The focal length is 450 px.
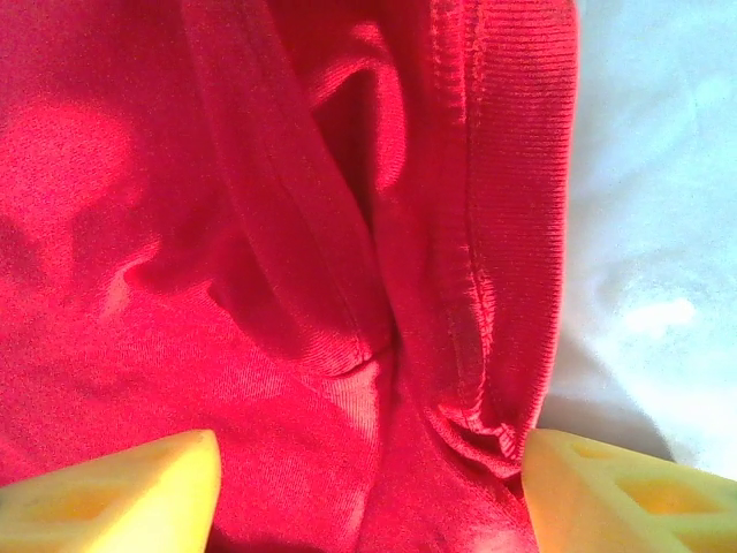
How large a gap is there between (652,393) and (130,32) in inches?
5.46

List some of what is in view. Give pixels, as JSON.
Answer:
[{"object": "ribbed band", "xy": [518, 207]}]

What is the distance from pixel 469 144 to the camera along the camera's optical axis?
8.5cm

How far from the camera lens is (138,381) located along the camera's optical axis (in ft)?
0.41

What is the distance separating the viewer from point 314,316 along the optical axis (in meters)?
0.10

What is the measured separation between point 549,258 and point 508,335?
0.02 m

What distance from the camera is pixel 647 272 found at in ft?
0.30

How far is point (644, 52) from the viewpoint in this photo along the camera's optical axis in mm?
79

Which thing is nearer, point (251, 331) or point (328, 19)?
point (328, 19)

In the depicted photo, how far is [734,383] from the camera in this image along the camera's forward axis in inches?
3.76

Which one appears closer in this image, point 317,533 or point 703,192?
point 703,192

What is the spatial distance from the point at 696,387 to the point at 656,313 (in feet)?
0.07

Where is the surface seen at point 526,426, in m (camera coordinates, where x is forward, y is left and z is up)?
(0.098, -0.034, -0.031)

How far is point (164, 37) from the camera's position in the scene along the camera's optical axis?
0.10 metres

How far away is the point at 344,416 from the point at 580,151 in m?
0.08

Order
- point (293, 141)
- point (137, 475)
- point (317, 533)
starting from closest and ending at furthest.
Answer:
point (137, 475), point (293, 141), point (317, 533)

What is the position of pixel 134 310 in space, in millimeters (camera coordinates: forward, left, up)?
(116, 60, -7)

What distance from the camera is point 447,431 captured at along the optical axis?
101mm
